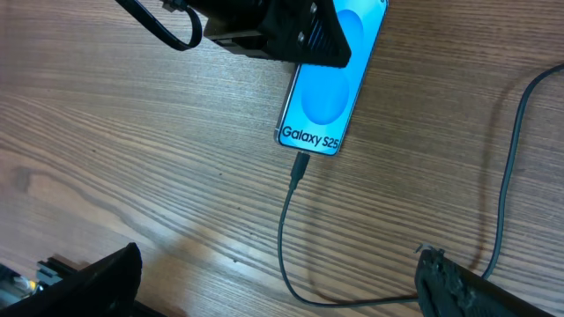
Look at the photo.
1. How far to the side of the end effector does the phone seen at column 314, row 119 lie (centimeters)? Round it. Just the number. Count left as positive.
-3
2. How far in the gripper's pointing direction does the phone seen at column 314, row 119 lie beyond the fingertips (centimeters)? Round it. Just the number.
19
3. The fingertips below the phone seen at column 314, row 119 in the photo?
yes
